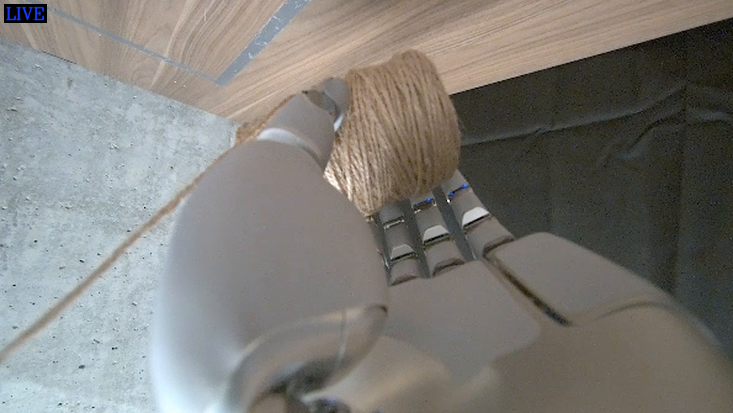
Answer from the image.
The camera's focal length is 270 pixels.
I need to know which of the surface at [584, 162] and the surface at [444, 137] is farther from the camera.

Probably the surface at [584, 162].

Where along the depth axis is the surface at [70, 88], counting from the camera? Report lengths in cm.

I'd say 58.1 cm.

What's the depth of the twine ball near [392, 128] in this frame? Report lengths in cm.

11.6 cm from the camera.

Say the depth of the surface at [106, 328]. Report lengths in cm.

Estimated at 62.5 cm.

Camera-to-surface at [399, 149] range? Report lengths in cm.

It's about 11.8 cm away.

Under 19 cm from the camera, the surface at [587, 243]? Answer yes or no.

no

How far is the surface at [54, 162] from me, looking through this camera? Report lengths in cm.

I'd say 56.8 cm.

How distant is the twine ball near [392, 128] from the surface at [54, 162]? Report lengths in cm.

About 79.4 cm.

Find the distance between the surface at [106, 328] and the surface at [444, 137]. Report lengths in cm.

About 85.8 cm apart.

